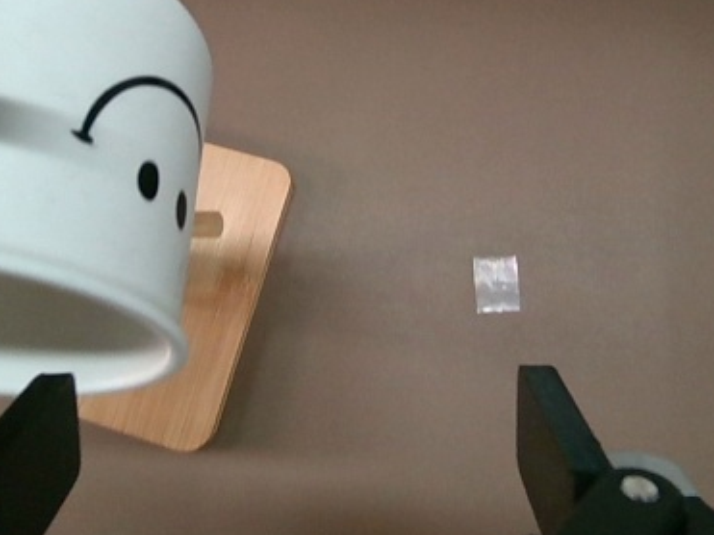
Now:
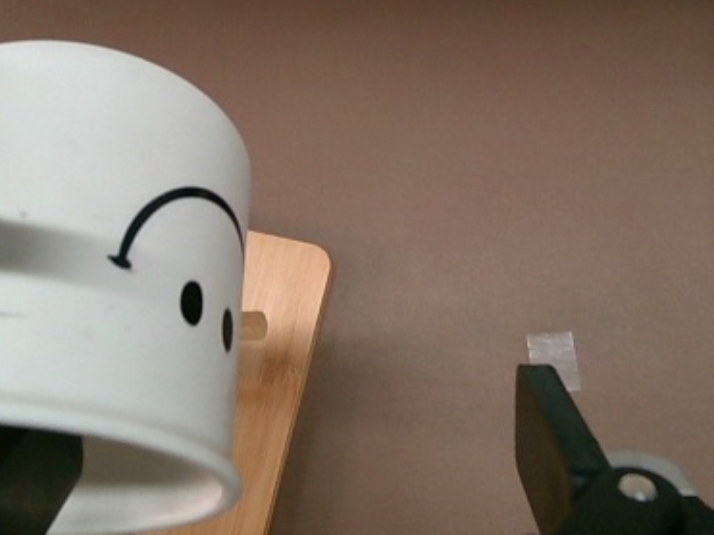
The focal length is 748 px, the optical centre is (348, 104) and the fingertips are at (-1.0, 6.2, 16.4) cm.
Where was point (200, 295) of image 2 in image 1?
[156, 174]
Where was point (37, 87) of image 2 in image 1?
out of view
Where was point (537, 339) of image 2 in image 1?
[483, 262]
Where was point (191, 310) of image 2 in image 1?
[147, 187]
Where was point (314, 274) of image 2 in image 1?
[274, 189]
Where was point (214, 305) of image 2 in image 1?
[169, 185]
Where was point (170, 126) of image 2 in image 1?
[135, 18]
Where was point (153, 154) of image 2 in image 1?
[117, 43]
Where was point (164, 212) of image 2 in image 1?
[126, 96]
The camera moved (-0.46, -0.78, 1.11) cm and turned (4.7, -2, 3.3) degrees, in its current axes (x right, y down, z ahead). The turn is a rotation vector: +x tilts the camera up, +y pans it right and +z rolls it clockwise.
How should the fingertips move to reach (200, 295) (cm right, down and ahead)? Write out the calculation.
Match in image 1: (156, 174)
Lens distortion: small
Without the rotation = (156, 174) rotated by (-4.7, 2, -3.3) degrees = (188, 246)
Disparity in y = 246 - 295 = -49 px
Pixels from centre = 246 - 104 = 142 px
Depth = (focal length · move down - pixels from centre · move ahead) / disparity = (748 · (-0.78) - 142 · 1.11) / (-49) = (-583.44 - 157.62) / (-49) = -741.06 / (-49) = 15.1 cm
Right of the camera = (x - centre x) · depth / focal length = (200 - 348) · 15.1 / 748 = -3.0 cm
Down from the camera = (y - centre y) · depth / focal length = (295 - 104) · 15.1 / 748 = 3.9 cm
From the fingertips = (right, down, depth) - fingertips = (-3.0, 3.9, 15.1) - (-1.0, 6.2, 16.4) = (-2.0, -2.3, -1.3) cm
If I closed now, would that point be between the fingertips? no
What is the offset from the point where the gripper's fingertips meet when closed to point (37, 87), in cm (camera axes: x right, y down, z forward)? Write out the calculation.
Match in image 1: out of view, so can't triangulate
Depth ≈ 15.6 cm
Right of the camera = (x - centre x) · depth / focal length = (37 - 348) · 15.6 / 748 = -6.5 cm
Down from the camera = (y - centre y) · depth / focal length = (87 - 104) · 15.6 / 748 = -0.4 cm
From the fingertips = (right, down, depth) - fingertips = (-6.5, -0.4, 15.6) - (-1.0, 6.2, 16.4) = (-5.5, -6.6, -0.8) cm
If I closed now, would that point be between the fingertips? no
